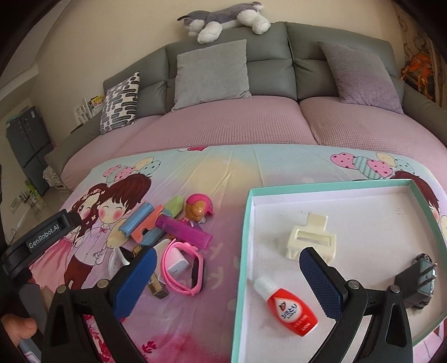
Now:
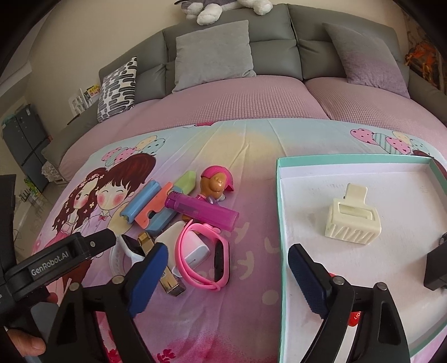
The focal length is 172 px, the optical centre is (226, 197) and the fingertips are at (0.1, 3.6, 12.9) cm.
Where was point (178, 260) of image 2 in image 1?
[162, 270]
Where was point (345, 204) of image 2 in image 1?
[305, 231]
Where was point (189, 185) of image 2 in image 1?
[176, 209]
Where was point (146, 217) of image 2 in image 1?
[140, 233]
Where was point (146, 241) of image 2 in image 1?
[139, 253]
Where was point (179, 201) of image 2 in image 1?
[166, 222]
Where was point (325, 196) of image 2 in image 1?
[292, 222]
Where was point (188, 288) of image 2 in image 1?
[170, 292]
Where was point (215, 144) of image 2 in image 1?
[203, 170]
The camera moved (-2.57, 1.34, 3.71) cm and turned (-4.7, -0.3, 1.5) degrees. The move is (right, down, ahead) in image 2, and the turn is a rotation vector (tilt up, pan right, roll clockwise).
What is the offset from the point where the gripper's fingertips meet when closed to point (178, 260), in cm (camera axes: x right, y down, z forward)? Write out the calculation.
Same point in image 1: (162, 270)
Lens distortion: too large to triangulate
Depth by eye ≈ 13.0 cm
Right of the camera ≈ -4.0 cm
Down from the camera ≈ 5.2 cm
From the fingertips = (right, down, depth) - fingertips = (-4.0, 5.2, 13.0) - (0.1, 3.6, 12.9) = (-4.1, 1.6, 0.1) cm
Between the fingers? maybe
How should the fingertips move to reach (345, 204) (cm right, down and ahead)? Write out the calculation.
Same point in image 1: (305, 231)
Lens distortion: too large to triangulate
Depth by eye ≈ 13.2 cm
Right of the camera ≈ 11.0 cm
Down from the camera ≈ 0.7 cm
From the fingertips = (right, down, depth) - fingertips = (11.0, 0.7, 13.2) - (0.1, 3.6, 12.9) = (10.9, -2.9, 0.3) cm
Between the fingers? no
